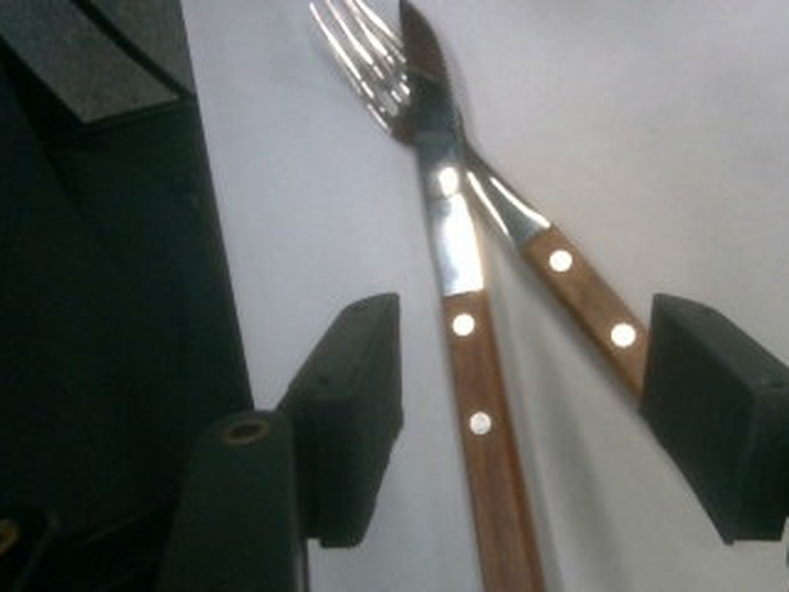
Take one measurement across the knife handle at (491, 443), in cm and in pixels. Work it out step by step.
True size ≈ 1.3 cm
Edges: (464, 448), (513, 440)
Size in pixels = √((513 − 464)² + (448 − 440)²) = 50 px
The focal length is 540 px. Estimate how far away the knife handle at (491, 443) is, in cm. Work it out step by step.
Distance = focal length × true size ÷ size in pixels = 540 × 1.3 ÷ 50 = 14.0 cm
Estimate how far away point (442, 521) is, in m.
0.149
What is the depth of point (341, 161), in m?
0.176
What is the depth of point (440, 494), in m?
0.151
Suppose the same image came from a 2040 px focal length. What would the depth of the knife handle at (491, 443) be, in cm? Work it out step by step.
Distance = focal length × true size ÷ size in pixels = 2040 × 1.3 ÷ 50 = 53.0 cm
